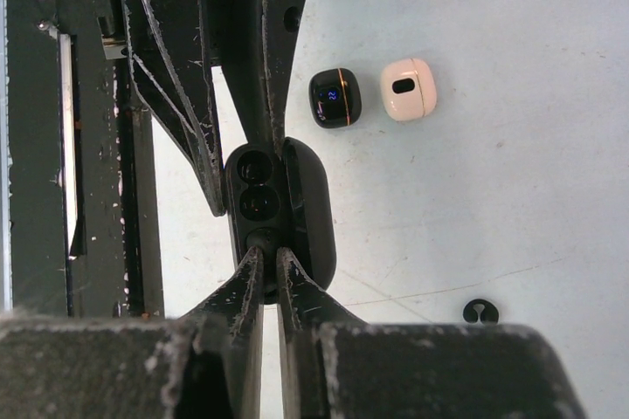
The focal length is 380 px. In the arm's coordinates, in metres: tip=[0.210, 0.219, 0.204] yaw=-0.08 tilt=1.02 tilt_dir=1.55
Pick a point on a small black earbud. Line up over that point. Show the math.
Small black earbud: pixel (263, 240)
Going straight down, the gripper lands at: (294, 257)
Error right in the picture ≈ -0.002 m
Error up in the picture ≈ 0.006 m
Picture right, in the arm's axes = (cos(yaw), sin(yaw)) = (cos(-0.08), sin(-0.08)) = (0.997, -0.080)
Picture up, in the arm's axes = (-sin(yaw), cos(yaw)) = (0.080, 0.997)
Move = error right * picture right + error up * picture up = -0.002 * (0.997, -0.080) + 0.006 * (0.080, 0.997) = (-0.002, 0.006) m
New position = tip + move = (0.210, 0.219) + (-0.002, 0.006) = (0.208, 0.225) m
Length of the move = sqrt((-0.002)^2 + 0.006^2) = 0.006 m
Lined up to begin with (within 0.02 m)? 0.006 < 0.02, so yes
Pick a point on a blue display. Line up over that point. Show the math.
Blue display: pixel (334, 97)
Going straight down, the gripper lands at: (294, 257)
Error right in the picture ≈ 0.039 m
Error up in the picture ≈ 0.140 m
Picture right, in the arm's axes = (cos(yaw), sin(yaw)) = (cos(-0.08), sin(-0.08)) = (0.997, -0.080)
Picture up, in the arm's axes = (-sin(yaw), cos(yaw)) = (0.080, 0.997)
Move = error right * picture right + error up * picture up = 0.039 * (0.997, -0.080) + 0.140 * (0.080, 0.997) = (0.050, 0.136) m
New position = tip + move = (0.210, 0.219) + (0.050, 0.136) = (0.260, 0.355) m
Length of the move = sqrt(0.050^2 + 0.136^2) = 0.145 m
Lined up to begin with (within 0.02 m)? 0.145 >= 0.02, so no
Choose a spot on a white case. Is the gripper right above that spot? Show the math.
White case: pixel (408, 88)
Going straight down, the gripper lands at: (294, 257)
Error right in the picture ≈ 0.102 m
Error up in the picture ≈ 0.143 m
Picture right, in the arm's axes = (cos(yaw), sin(yaw)) = (cos(-0.08), sin(-0.08)) = (0.997, -0.080)
Picture up, in the arm's axes = (-sin(yaw), cos(yaw)) = (0.080, 0.997)
Move = error right * picture right + error up * picture up = 0.102 * (0.997, -0.080) + 0.143 * (0.080, 0.997) = (0.113, 0.134) m
New position = tip + move = (0.210, 0.219) + (0.113, 0.134) = (0.323, 0.353) m
Length of the move = sqrt(0.113^2 + 0.134^2) = 0.175 m
Lined up (within 0.02 m)? 0.175 >= 0.02, so no
